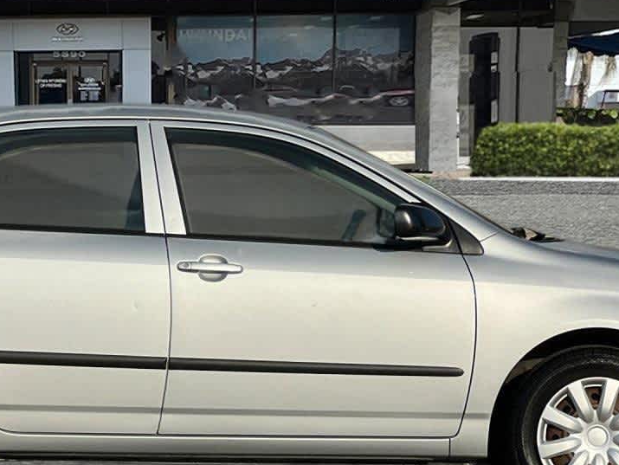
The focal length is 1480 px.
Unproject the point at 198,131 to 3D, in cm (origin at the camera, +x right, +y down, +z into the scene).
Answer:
(-44, -40, 585)

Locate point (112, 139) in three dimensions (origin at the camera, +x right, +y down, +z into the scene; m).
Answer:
(-0.77, -0.36, 5.82)

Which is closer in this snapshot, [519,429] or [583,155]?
[519,429]

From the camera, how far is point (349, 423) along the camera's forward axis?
5646mm

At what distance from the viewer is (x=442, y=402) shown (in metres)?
5.66

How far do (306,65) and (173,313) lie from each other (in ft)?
93.5

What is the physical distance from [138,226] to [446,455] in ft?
4.85

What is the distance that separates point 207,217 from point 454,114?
90.6 feet

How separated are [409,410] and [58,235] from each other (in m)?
1.50

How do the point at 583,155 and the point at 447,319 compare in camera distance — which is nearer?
the point at 447,319

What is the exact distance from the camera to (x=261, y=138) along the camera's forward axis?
5869 millimetres

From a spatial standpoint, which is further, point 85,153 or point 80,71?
point 80,71

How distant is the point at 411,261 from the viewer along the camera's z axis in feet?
18.7

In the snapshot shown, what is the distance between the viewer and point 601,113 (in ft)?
123

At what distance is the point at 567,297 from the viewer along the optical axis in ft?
18.6

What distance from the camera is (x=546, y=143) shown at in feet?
96.5

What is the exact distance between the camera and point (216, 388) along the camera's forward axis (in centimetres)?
559

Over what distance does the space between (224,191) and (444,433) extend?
4.12 ft

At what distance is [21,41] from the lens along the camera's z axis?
33497 mm

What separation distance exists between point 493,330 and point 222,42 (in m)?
28.7

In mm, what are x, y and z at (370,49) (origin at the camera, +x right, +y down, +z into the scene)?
(1356, -4119, 33995)
